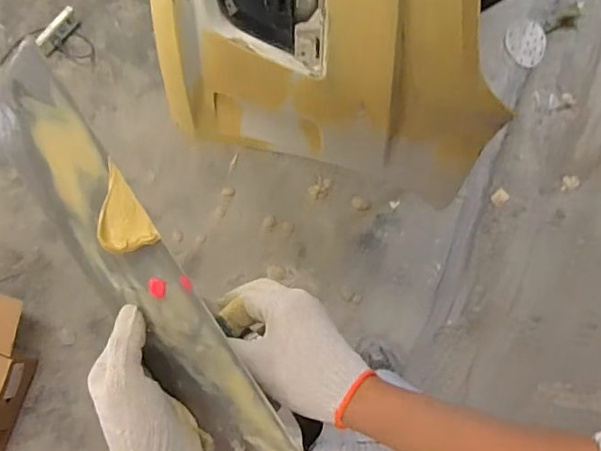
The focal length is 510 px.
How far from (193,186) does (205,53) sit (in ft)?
2.88

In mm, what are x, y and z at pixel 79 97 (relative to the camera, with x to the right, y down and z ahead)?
(-756, -429, 1675)

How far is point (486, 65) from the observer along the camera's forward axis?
1659mm

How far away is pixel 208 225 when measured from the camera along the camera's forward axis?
1512 millimetres

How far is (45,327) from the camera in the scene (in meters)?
1.41

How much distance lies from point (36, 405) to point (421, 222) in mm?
1242

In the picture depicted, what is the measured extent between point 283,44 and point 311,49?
4.0cm

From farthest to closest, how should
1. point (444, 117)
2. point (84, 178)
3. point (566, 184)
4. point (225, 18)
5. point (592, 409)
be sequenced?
point (566, 184) > point (592, 409) > point (444, 117) > point (225, 18) > point (84, 178)

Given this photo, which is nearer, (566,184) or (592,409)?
(592,409)

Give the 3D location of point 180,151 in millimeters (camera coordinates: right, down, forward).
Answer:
(-379, -223, 1560)

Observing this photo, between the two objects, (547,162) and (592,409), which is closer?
(592,409)

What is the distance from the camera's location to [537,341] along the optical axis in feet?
4.83

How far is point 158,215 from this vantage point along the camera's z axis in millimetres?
1498

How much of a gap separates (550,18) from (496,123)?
3.475 feet

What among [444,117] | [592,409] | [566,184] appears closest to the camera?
[444,117]

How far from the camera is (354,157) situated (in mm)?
818

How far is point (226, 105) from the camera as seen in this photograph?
758 millimetres

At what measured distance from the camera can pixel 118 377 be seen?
1.095ft

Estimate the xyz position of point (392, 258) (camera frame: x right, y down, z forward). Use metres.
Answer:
(0.252, 0.101, 1.510)

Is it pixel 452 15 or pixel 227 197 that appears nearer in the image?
pixel 452 15

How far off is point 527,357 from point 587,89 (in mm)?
829

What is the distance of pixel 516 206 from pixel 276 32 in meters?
1.14

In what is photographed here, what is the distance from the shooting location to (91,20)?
5.512ft
